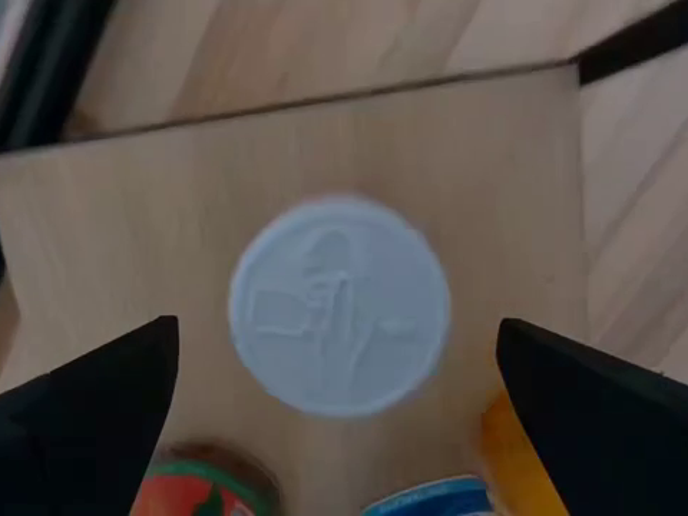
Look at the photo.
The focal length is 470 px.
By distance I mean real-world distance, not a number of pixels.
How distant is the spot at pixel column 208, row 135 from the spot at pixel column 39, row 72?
8.6 cm.
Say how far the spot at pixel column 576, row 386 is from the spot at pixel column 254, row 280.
6.0 cm.
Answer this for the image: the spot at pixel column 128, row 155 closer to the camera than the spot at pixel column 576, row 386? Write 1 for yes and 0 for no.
0
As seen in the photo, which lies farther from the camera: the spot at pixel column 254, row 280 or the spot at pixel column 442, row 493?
The spot at pixel column 442, row 493.
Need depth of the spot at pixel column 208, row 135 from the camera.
14.7 cm.
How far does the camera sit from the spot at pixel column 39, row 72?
17.1 cm.
